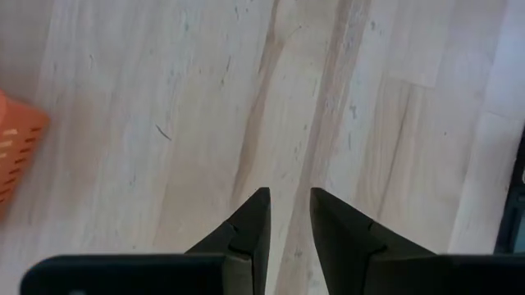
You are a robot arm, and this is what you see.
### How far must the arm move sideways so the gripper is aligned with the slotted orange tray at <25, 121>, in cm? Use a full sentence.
To line the gripper up with the slotted orange tray at <25, 121>, it needs to move 14.8 cm to the left.

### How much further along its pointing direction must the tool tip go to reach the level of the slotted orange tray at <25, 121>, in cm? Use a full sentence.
Along the gripper's pointing direction, the slotted orange tray at <25, 121> lies ahead of the fingertips by 5.1 cm.

